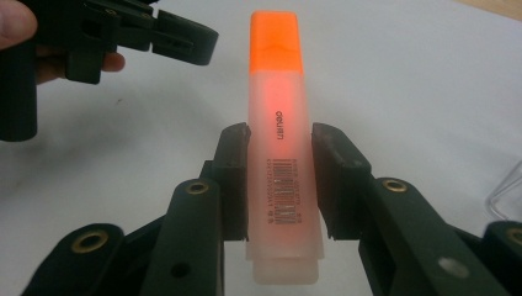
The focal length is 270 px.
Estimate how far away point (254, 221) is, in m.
0.088
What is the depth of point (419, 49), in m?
0.264
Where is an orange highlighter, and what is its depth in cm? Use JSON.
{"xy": [285, 243], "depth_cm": 8.5}
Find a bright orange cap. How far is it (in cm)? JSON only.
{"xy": [283, 51], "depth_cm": 12.3}
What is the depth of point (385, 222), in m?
0.063
